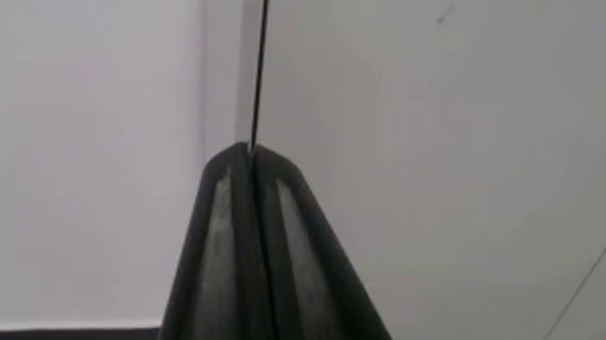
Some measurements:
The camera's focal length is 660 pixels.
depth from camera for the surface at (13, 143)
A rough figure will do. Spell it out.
Seven hundred five millimetres
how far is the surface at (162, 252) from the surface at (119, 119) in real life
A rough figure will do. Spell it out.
Two hundred twenty-eight millimetres
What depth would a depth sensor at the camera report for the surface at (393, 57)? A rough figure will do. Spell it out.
Three hundred fifty-nine millimetres
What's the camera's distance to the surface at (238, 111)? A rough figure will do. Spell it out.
Three hundred fifty-eight millimetres
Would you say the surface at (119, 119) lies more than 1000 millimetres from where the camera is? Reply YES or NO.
NO
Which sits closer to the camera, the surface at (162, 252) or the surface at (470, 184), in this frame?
The surface at (470, 184)
